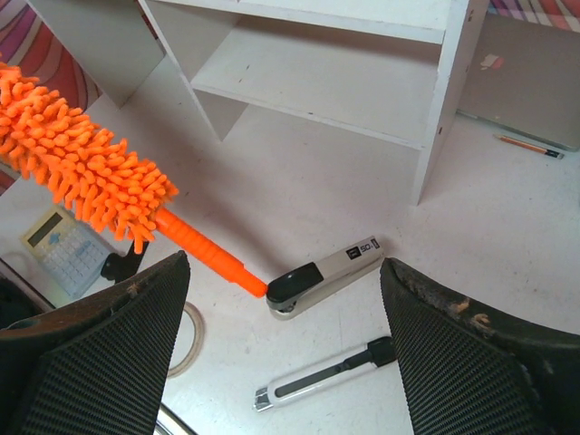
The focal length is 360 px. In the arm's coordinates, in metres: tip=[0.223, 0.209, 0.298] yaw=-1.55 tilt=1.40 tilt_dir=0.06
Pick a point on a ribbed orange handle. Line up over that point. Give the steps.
Ribbed orange handle: at (172, 227)
Spot straight below the gripper: (339, 363)
Offset right in the picture ≈ -0.146 m
Offset up in the picture ≈ 0.110 m
Picture right, in the arm's axes = (cos(yaw), sin(yaw)) = (cos(-1.55), sin(-1.55)) = (0.021, -1.000)
Picture up, in the arm's axes = (-sin(yaw), cos(yaw)) = (1.000, 0.021)
Move = offset right × picture right + offset up × picture up = -0.146 × (0.021, -1.000) + 0.110 × (1.000, 0.021) = (0.107, 0.148) m
Goal = tip + move = (0.223, 0.209) + (0.107, 0.148) = (0.330, 0.357) m
Length of the move = √(0.107² + 0.148²) = 0.183 m
Already lined up (within 0.02 m)? 0.183 ≥ 0.02, so no
